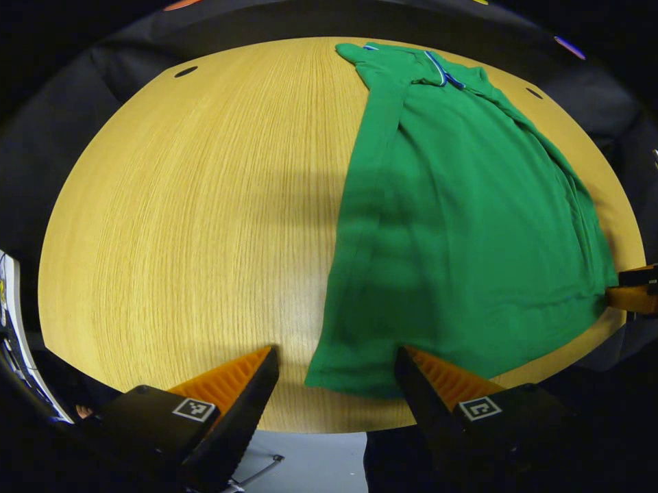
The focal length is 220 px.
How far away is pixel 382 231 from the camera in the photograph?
0.408ft

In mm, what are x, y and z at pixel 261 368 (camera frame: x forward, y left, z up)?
(91, 35, -69)

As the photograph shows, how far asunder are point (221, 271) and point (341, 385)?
106 millimetres

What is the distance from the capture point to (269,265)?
12.2 cm

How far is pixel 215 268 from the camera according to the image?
0.122 m

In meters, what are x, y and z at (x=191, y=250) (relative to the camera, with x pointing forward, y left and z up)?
(0.124, 0.090, -0.003)

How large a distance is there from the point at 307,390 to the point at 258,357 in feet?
0.137

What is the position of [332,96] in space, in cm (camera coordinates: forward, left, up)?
(15.2, -0.1, 15.2)

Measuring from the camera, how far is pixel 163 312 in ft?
0.373

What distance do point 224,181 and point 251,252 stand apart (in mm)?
62

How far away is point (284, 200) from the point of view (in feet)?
0.427

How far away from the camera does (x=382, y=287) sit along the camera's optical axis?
0.390ft

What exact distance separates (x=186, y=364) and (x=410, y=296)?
0.159m

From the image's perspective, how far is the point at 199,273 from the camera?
121mm

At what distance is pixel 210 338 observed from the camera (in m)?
0.112

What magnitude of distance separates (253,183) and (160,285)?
104 millimetres

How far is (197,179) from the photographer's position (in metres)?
0.135

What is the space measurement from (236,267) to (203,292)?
2.9 centimetres
